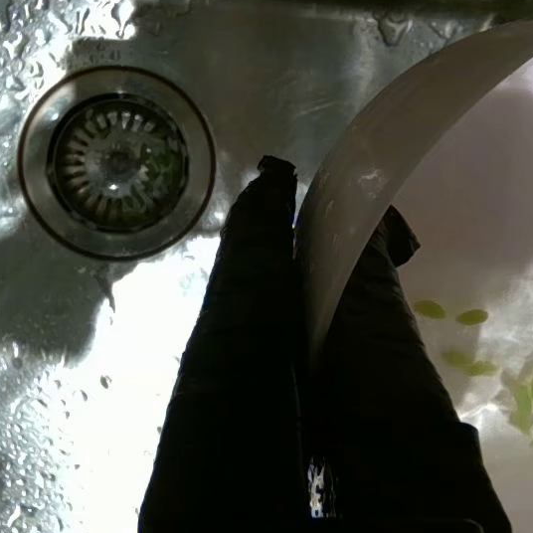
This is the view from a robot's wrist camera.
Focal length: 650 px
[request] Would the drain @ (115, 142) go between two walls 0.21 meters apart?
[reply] Yes.
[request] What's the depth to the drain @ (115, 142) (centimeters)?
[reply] 41.5 centimeters.
